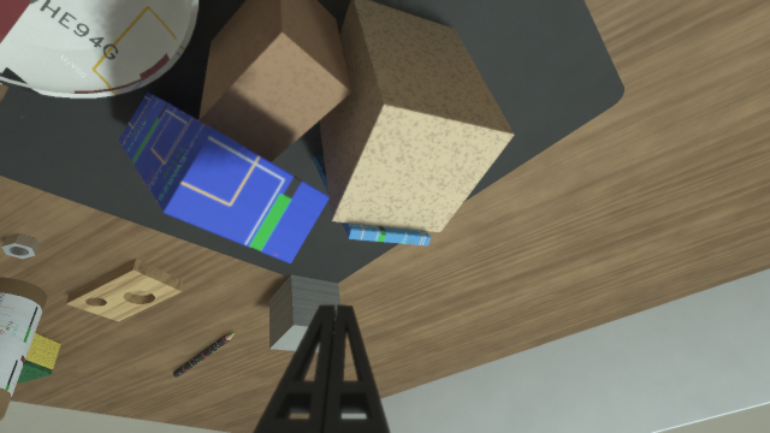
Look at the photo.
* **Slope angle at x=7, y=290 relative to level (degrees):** 89
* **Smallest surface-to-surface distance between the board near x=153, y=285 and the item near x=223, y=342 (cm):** 12.0
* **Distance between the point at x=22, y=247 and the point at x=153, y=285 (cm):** 10.4
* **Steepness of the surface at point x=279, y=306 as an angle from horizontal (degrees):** 90
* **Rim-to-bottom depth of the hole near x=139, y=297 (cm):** 1.0
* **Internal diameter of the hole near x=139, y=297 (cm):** 2.7
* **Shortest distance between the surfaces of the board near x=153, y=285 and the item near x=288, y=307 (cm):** 9.7
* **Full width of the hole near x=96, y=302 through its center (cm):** 1.8
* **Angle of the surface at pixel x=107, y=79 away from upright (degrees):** 54
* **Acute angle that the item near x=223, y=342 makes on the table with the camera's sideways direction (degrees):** 43
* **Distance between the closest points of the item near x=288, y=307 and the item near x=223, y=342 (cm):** 8.3
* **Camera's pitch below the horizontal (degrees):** 38
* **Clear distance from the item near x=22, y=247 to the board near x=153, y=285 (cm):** 6.0
